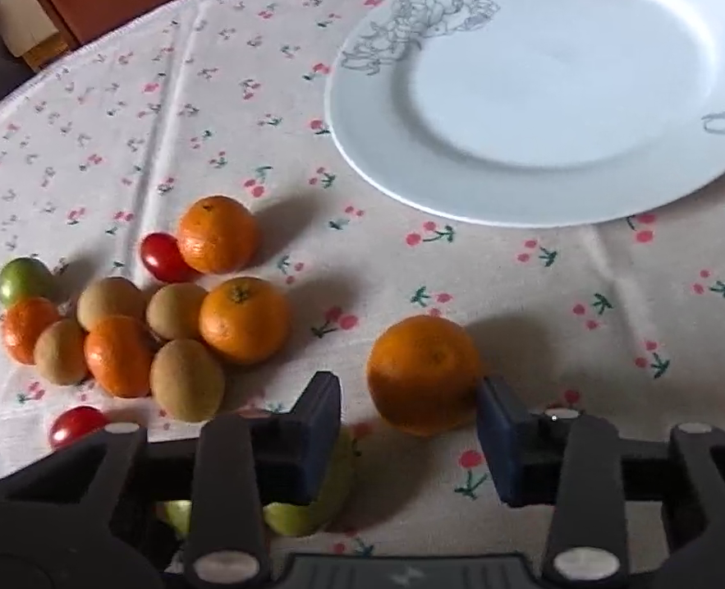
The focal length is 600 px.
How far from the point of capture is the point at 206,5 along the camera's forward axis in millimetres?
405

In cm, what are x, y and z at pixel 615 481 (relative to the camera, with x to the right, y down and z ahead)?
(3.3, 2.6, 7.4)

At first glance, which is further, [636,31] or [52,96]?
[52,96]

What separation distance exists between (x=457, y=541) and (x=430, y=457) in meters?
0.03

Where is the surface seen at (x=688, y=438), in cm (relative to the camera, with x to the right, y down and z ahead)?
(4.9, 2.3, 8.1)

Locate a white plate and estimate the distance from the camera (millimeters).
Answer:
(558, 78), 245 millimeters

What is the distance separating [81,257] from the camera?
0.30 meters

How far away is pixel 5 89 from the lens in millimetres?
591

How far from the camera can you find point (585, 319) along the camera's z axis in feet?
0.60

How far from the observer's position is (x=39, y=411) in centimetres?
24.9

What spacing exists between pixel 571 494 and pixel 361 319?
0.480ft

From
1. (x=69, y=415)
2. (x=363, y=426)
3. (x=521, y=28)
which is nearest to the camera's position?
(x=363, y=426)

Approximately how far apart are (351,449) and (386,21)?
22.1cm

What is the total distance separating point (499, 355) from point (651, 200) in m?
0.07

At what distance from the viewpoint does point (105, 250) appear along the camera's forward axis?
0.29 meters

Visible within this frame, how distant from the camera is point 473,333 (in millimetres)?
197

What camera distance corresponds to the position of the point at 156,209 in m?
0.29

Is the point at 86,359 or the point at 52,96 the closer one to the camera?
the point at 86,359
